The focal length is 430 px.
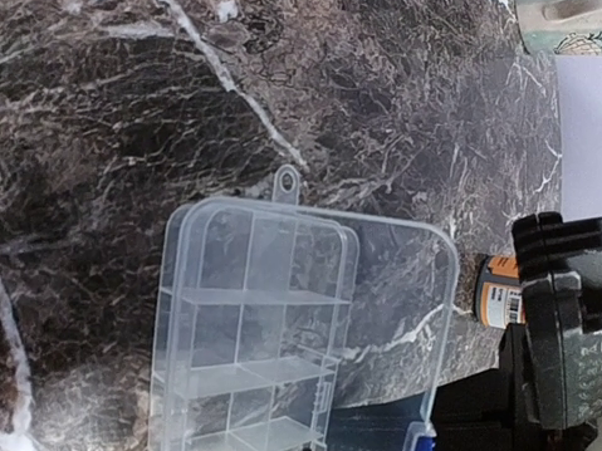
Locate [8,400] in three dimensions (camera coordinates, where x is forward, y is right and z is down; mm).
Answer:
(84, -73, 43)

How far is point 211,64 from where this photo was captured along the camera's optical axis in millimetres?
121

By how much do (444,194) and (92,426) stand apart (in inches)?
8.23

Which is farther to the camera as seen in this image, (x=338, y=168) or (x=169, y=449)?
(x=338, y=168)

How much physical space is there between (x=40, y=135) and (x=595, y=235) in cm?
12.7

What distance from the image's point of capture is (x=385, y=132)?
19.0cm

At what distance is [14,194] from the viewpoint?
0.278 ft

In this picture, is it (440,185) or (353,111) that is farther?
(440,185)

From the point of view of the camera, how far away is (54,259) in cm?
9.3

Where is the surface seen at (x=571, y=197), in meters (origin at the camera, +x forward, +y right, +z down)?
(0.559, 0.404, -0.044)

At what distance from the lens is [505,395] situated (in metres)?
0.133

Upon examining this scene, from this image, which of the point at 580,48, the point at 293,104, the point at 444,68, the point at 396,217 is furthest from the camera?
the point at 580,48

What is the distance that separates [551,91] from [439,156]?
349mm

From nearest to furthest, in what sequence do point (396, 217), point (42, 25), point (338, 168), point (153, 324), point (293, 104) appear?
point (42, 25), point (153, 324), point (293, 104), point (338, 168), point (396, 217)

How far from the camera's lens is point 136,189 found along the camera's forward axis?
10.8 centimetres

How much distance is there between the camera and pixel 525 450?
0.370ft

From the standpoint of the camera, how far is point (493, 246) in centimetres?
30.9

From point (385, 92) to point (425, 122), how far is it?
4.0 centimetres

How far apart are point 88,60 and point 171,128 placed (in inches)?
1.19

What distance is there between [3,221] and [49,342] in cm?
3.2

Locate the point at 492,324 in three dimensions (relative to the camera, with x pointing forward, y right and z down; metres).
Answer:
(0.287, 0.139, 0.071)

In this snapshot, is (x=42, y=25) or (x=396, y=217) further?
(x=396, y=217)

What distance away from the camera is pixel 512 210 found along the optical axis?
0.342 meters
